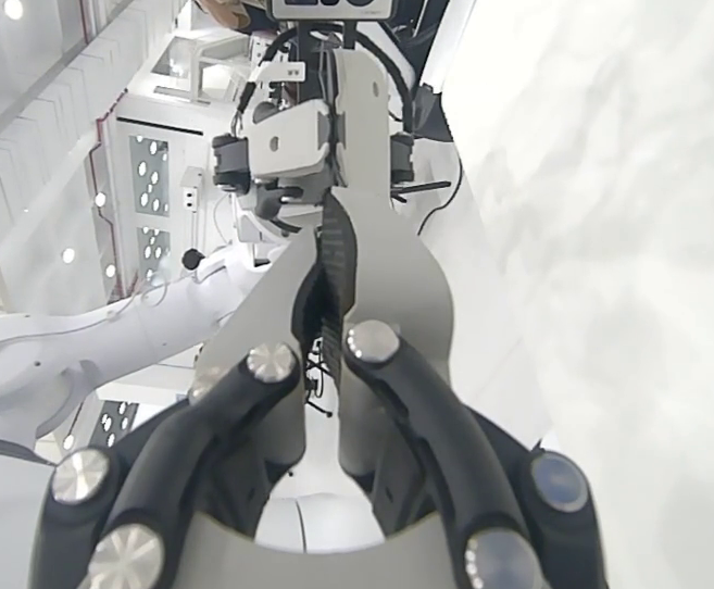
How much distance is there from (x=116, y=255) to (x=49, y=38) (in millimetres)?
2537

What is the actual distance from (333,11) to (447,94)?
341 mm

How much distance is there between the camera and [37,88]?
437.4 cm

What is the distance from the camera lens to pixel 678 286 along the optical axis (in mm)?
220

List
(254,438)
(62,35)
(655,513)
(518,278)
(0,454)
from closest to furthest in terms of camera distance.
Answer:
(254,438)
(655,513)
(518,278)
(0,454)
(62,35)

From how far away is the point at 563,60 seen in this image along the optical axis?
0.32m

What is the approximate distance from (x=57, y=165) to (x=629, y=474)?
558.1 cm

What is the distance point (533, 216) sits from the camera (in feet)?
1.11

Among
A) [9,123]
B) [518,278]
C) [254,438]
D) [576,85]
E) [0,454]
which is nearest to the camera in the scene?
[254,438]

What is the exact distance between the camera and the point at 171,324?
0.59 metres

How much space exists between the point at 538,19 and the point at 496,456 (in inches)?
15.13

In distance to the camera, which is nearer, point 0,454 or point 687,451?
point 687,451

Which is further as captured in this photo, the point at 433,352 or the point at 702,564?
the point at 702,564

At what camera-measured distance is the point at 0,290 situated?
13.528 ft

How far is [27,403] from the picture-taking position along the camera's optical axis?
1.687ft

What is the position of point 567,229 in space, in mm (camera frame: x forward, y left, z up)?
(298, -128, 43)

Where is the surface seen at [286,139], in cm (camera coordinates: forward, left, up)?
(15.0, 2.1, 5.1)

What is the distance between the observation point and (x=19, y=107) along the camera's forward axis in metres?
4.19

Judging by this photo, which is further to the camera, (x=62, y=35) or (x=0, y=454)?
(x=62, y=35)

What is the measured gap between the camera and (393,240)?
0.11 meters

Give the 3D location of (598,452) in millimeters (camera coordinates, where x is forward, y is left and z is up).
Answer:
(259, -119, -74)

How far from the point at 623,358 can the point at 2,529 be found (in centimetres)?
44.7

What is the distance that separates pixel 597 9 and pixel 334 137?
9.89 inches
